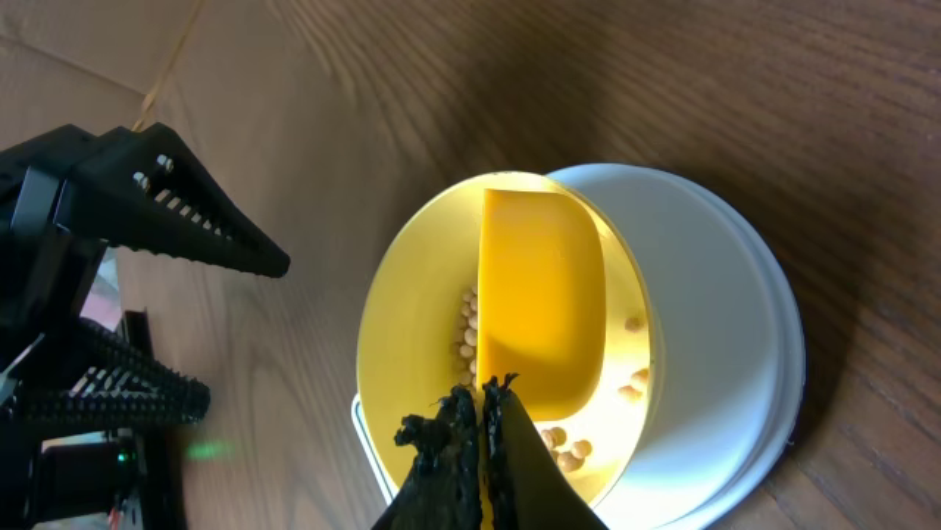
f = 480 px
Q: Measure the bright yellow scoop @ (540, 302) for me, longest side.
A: 5.7 centimetres
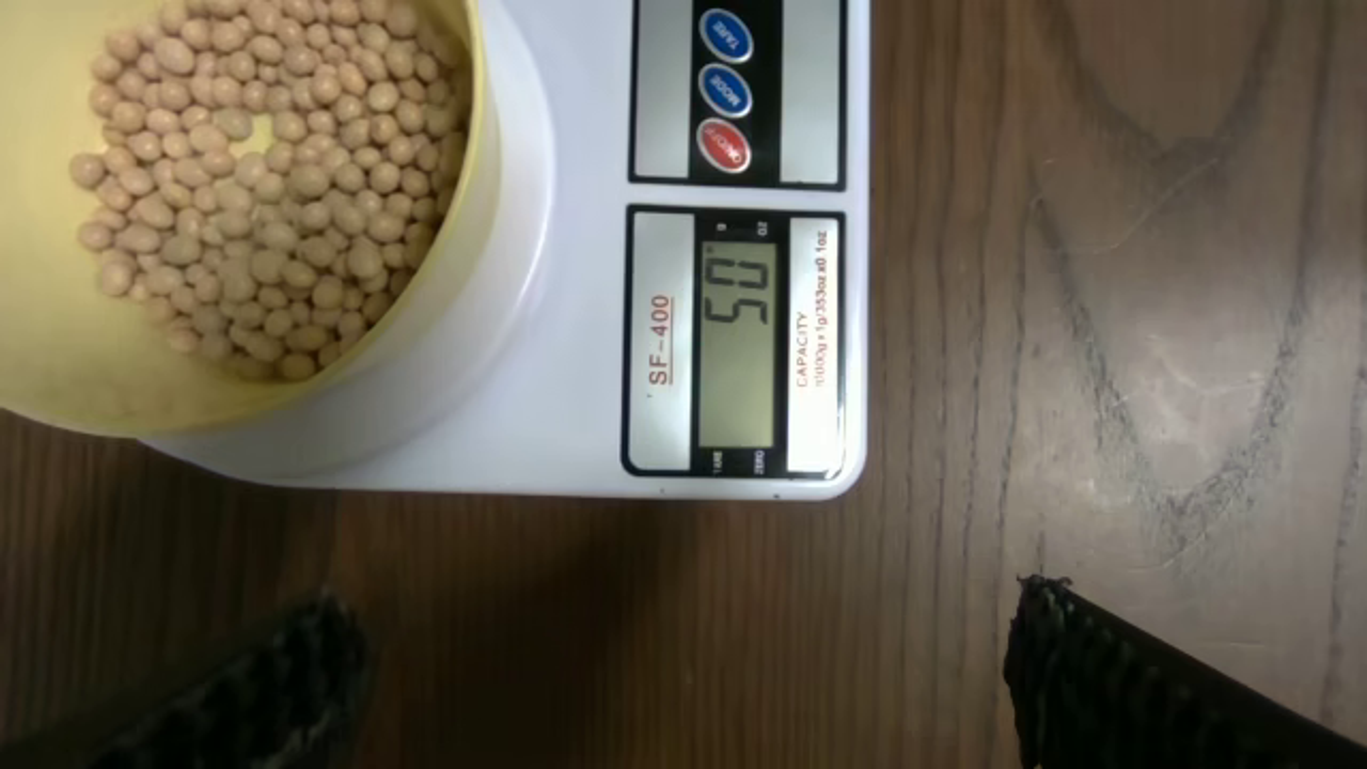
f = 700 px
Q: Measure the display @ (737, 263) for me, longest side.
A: 5.1 centimetres
